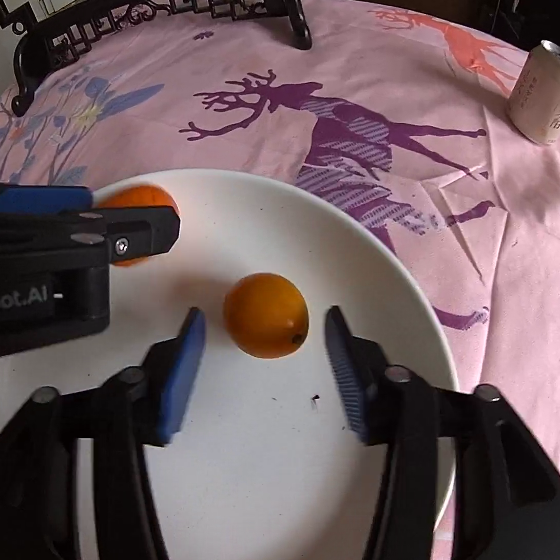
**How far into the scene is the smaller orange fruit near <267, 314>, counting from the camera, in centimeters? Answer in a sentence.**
Relative to the camera, the smaller orange fruit near <267, 314> sits at a depth of 11.2 cm.

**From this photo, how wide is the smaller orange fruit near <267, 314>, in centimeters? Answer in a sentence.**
A gripper closing on the smaller orange fruit near <267, 314> needs an opening of about 3.3 cm.

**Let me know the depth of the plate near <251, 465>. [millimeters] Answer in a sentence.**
From the viewpoint of this photo, the plate near <251, 465> is 116 mm away.

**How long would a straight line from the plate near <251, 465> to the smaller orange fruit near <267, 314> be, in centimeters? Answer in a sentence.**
Measured point to point, the plate near <251, 465> and the smaller orange fruit near <267, 314> are 7.6 cm apart.

